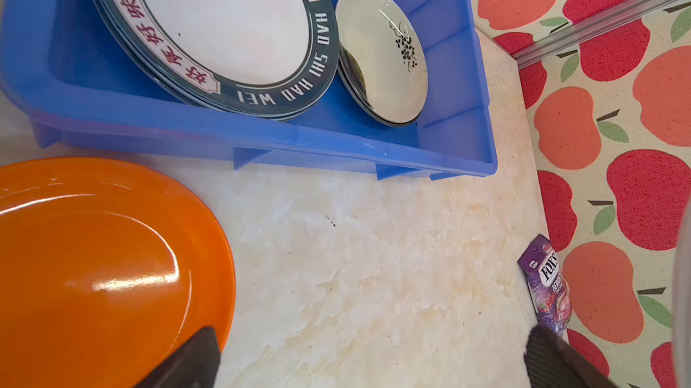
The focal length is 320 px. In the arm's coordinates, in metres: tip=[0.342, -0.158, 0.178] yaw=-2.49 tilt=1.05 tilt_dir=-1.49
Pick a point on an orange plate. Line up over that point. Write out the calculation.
Orange plate: pixel (73, 248)
Going straight down, the gripper lands at: (203, 312)
Error right in the image ≈ -0.069 m
Error up in the image ≈ 0.032 m
Image right, in the arm's axes = (cos(yaw), sin(yaw)) = (cos(-2.49), sin(-2.49)) = (-0.795, -0.606)
Image up, in the arm's axes = (-sin(yaw), cos(yaw)) = (0.606, -0.795)
Move = error right · image right + error up · image up = -0.069 · (-0.795, -0.606) + 0.032 · (0.606, -0.795) = (0.074, 0.016) m
New position = tip + move = (0.342, -0.158) + (0.074, 0.016) = (0.416, -0.142) m
Distance to move = √(0.074² + 0.016²) = 0.076 m
Already lined up (within 0.02 m)? 0.076 ≥ 0.02, so no
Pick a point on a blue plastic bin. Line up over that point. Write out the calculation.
Blue plastic bin: pixel (89, 101)
Going straight down, the gripper lands at: (203, 312)
Error right in the image ≈ -0.077 m
Error up in the image ≈ 0.074 m
Image right, in the arm's axes = (cos(yaw), sin(yaw)) = (cos(-2.49), sin(-2.49)) = (-0.795, -0.606)
Image up, in the arm's axes = (-sin(yaw), cos(yaw)) = (0.606, -0.795)
Move = error right · image right + error up · image up = -0.077 · (-0.795, -0.606) + 0.074 · (0.606, -0.795) = (0.106, -0.012) m
New position = tip + move = (0.342, -0.158) + (0.106, -0.012) = (0.448, -0.170) m
Distance to move = √(0.106² + (-0.012)²) = 0.107 m
Already lined up (within 0.02 m)? 0.107 ≥ 0.02, so no
